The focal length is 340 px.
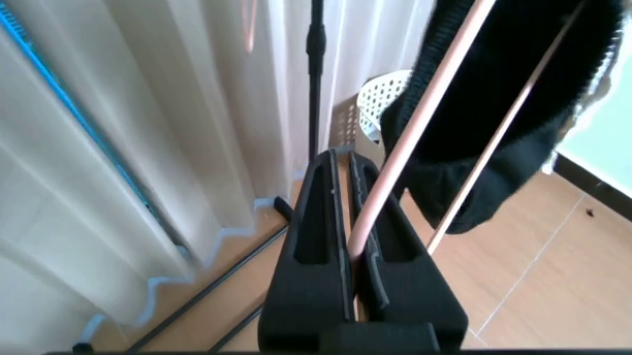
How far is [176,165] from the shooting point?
916 mm

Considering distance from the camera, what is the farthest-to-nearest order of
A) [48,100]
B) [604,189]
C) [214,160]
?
[604,189] → [214,160] → [48,100]

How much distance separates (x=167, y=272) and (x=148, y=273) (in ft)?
0.20

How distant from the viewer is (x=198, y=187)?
1056mm

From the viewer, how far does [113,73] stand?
64.7 centimetres

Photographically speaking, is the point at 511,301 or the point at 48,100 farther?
the point at 511,301

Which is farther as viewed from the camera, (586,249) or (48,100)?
(586,249)

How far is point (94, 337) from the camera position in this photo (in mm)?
1072

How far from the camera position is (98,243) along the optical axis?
882 millimetres

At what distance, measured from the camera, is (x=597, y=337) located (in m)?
1.07

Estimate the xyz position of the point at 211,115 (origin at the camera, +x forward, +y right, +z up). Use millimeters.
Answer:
(818, -253, 151)

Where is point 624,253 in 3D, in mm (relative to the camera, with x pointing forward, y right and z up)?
(1237, 1140, -281)

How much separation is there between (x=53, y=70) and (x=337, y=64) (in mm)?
710

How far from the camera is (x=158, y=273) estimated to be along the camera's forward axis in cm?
114.0

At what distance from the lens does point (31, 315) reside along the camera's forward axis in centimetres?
85.7

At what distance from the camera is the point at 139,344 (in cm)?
105.0

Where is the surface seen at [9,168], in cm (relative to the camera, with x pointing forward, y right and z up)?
(61.7, -56.1, 1.6)

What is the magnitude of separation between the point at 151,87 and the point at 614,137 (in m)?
1.53

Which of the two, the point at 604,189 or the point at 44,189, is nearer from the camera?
the point at 44,189

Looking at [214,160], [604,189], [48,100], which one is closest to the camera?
[48,100]

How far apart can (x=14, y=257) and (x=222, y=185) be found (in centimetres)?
51.2

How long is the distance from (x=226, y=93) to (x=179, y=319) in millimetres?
756

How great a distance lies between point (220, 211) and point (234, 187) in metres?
0.17
